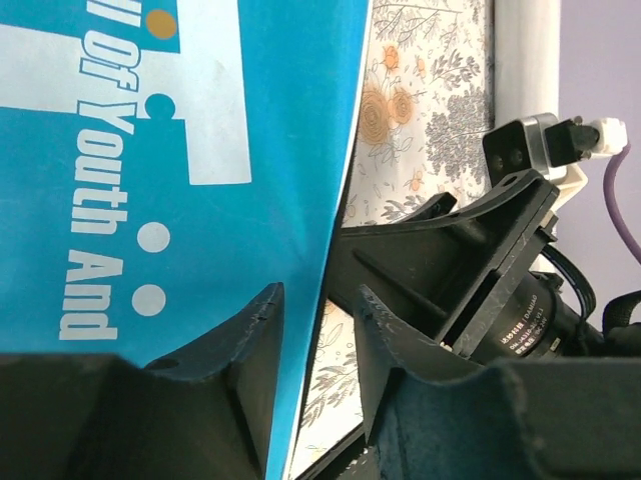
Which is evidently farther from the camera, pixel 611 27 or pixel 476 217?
pixel 611 27

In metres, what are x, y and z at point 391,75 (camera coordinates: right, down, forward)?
(0.056, -0.137, 0.315)

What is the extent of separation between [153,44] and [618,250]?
67.2cm

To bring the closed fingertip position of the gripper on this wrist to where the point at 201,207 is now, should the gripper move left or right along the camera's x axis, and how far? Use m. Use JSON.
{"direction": "left", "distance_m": 0.048}

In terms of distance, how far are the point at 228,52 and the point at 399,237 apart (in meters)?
0.108

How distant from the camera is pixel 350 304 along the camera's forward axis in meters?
0.171

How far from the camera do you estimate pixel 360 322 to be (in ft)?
0.444

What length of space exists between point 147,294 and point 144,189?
0.139 ft

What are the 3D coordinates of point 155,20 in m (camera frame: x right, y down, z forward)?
(-0.066, -0.089, 0.154)

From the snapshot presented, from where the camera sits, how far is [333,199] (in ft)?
0.545

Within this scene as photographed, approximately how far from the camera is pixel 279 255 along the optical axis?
0.167 metres

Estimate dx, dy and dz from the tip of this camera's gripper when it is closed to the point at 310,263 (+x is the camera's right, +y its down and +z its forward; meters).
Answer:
(-0.003, -0.011, 0.017)

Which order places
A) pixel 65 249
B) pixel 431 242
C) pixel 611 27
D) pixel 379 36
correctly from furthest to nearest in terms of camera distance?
pixel 611 27 > pixel 379 36 > pixel 431 242 > pixel 65 249

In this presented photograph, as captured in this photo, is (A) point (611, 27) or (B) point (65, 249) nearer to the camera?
(B) point (65, 249)

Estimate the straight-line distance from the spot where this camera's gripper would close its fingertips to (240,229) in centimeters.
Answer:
4.4

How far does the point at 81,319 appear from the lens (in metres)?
0.145

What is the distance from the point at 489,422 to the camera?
1.60 inches

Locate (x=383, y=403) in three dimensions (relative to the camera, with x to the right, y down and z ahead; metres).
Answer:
(0.014, 0.036, 0.089)

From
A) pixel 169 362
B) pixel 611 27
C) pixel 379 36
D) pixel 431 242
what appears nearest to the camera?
pixel 169 362

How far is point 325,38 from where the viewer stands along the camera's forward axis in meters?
0.164

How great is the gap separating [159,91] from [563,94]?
2.003 feet

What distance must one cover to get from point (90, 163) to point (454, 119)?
34.3cm

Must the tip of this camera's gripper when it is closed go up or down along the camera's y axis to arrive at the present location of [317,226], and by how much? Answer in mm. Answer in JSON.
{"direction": "up", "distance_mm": 27}

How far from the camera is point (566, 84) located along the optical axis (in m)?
0.565

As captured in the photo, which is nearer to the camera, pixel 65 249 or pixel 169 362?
pixel 169 362

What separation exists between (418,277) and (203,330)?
0.315 feet

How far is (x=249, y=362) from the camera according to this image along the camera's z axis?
0.292 feet
